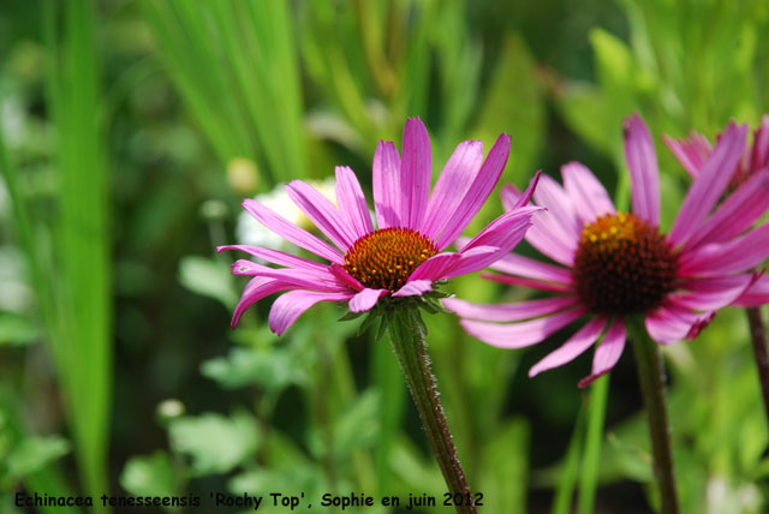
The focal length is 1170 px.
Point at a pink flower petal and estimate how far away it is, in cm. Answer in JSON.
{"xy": [508, 309], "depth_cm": 30.0}
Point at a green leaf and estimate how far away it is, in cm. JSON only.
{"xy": [255, 369], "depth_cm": 34.3}
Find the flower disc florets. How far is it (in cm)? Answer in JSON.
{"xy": [623, 266], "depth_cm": 28.6}
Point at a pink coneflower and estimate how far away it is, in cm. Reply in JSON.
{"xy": [631, 257], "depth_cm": 29.3}
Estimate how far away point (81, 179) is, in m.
0.405
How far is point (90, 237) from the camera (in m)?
0.402
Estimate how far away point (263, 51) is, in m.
0.390
